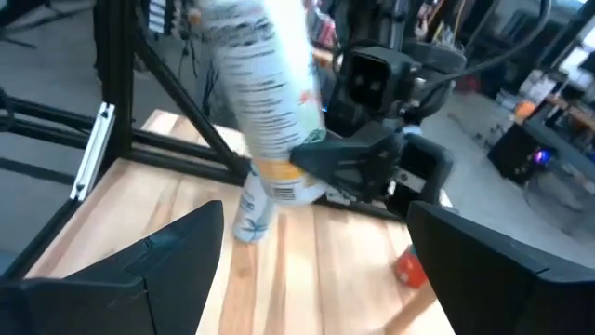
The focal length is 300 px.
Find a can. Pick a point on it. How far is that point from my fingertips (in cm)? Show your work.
Where the fingertips would meet: at (325, 216), depth ≈ 10.9 cm
Can: at (255, 28), depth ≈ 15.4 cm
Forward = object depth - fingertip depth = 15.4 - 10.9 = 4.5 cm
Right of the fingertips ≈ -3.1 cm
Down from the fingertips ≈ -8.8 cm
Distance = sqrt(forward^2 + right^2 + down^2) = sqrt(4.5^2 + (-3.1)^2 + (-8.8)^2) = 10.4 cm
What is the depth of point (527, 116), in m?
3.392
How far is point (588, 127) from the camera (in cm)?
288.6
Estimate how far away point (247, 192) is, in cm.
43.0
